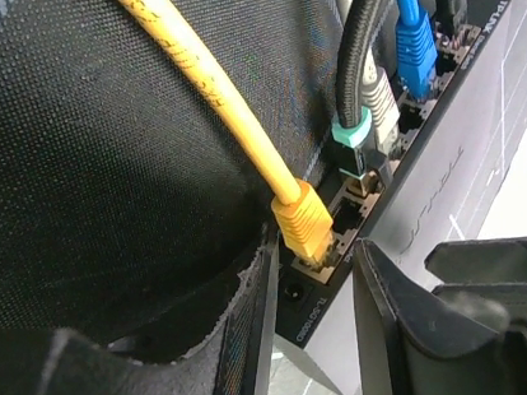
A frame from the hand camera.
What's the spacing between the jaw tips and the yellow plug?
A: 1.7 cm
B: 2.9 cm
A
